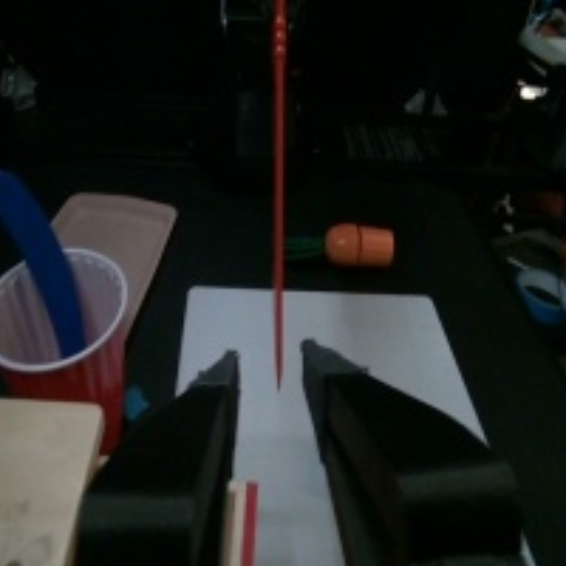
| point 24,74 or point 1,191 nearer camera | Point 1,191. |
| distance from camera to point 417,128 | 88.2 centimetres. |
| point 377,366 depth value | 46.9 centimetres. |
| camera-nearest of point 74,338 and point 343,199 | Point 74,338. |
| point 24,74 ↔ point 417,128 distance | 77.6 centimetres. |
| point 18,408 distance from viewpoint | 25.3 centimetres. |
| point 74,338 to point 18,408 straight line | 9.8 centimetres. |
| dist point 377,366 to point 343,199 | 26.6 centimetres. |
